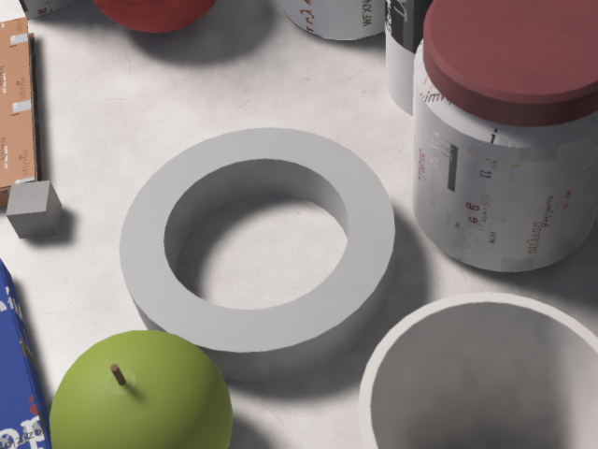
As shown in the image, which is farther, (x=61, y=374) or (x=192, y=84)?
(x=192, y=84)

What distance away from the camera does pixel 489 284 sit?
363 mm

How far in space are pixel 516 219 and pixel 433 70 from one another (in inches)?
2.62

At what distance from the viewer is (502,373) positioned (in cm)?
25.8

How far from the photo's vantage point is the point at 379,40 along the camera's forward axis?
0.457m

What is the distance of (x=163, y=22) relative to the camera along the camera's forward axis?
1.462 ft

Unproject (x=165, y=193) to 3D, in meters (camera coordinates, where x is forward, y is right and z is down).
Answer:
(0.377, -0.057, -0.013)

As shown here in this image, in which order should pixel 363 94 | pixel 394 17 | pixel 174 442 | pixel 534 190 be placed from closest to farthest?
1. pixel 174 442
2. pixel 534 190
3. pixel 394 17
4. pixel 363 94

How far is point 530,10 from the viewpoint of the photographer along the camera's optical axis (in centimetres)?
31.0

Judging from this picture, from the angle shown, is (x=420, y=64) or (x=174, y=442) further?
(x=420, y=64)

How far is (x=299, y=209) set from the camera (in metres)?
0.396

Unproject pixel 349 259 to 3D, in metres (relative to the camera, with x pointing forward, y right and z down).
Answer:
(0.348, 0.020, 0.014)

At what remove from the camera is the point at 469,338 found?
247 millimetres

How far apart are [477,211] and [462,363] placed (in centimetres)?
9.2

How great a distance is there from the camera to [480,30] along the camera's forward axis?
1.006ft

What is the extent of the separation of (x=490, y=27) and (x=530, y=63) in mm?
22

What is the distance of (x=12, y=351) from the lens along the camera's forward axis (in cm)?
34.8

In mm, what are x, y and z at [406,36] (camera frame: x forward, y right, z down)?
(387, 47, -82)

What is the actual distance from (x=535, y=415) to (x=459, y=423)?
0.027 meters

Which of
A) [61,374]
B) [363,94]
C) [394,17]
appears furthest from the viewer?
[363,94]

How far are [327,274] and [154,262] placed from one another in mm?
72

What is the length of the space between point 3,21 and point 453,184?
27.5 centimetres

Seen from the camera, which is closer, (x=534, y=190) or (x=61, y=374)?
(x=534, y=190)
